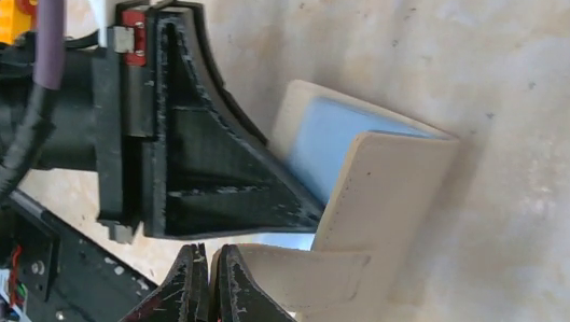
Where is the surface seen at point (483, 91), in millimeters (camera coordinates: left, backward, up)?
(-80, -204, 28)

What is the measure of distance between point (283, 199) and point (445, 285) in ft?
0.26

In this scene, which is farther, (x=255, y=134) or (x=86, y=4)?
(x=86, y=4)

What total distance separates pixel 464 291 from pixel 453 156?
57 mm

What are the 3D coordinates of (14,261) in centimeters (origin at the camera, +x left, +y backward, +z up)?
(28.1, -44.7, -10.3)

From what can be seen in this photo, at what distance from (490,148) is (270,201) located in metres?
0.10

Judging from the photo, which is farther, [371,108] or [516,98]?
[371,108]

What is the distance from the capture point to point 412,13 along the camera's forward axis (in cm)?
22.3

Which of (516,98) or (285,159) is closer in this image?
(516,98)

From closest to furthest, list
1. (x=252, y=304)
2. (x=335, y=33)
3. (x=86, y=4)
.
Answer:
(x=252, y=304), (x=335, y=33), (x=86, y=4)

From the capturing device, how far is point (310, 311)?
18.2 cm

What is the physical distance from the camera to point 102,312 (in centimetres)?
36.5

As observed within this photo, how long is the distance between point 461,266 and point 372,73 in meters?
0.10

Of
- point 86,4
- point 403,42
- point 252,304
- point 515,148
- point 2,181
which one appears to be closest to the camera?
point 252,304

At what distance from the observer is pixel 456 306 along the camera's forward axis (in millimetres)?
206

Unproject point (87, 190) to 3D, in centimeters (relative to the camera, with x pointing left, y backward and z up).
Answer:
(17.3, -39.0, -2.5)

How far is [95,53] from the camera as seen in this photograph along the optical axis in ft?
0.56

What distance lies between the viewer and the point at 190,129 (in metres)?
0.20

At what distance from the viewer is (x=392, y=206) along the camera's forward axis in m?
0.19

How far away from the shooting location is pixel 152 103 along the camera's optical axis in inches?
7.14

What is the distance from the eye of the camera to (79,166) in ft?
0.65

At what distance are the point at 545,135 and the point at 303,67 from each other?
0.12 meters

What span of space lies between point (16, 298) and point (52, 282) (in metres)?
0.08
